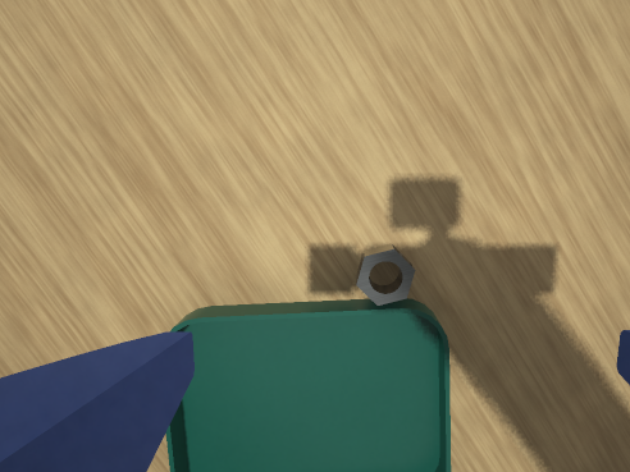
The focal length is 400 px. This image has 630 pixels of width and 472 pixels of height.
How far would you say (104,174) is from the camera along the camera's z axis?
0.31 m

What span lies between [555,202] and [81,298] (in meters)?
0.37

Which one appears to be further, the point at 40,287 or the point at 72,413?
the point at 40,287

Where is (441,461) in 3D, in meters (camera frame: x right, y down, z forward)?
(0.103, 0.182, 0.325)

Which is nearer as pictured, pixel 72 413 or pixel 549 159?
pixel 72 413

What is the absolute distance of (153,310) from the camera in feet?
1.08

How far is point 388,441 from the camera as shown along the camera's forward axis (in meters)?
0.33

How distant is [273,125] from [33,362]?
0.27 metres

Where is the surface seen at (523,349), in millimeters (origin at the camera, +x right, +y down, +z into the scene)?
(168, 91, 311)

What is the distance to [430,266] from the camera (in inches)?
12.00

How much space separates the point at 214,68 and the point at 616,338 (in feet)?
1.23

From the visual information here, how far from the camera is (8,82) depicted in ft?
1.00

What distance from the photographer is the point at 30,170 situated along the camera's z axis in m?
0.32

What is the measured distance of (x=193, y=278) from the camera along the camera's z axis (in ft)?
1.05

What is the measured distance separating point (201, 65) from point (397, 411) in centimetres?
30.6

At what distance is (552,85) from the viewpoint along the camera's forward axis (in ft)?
0.90
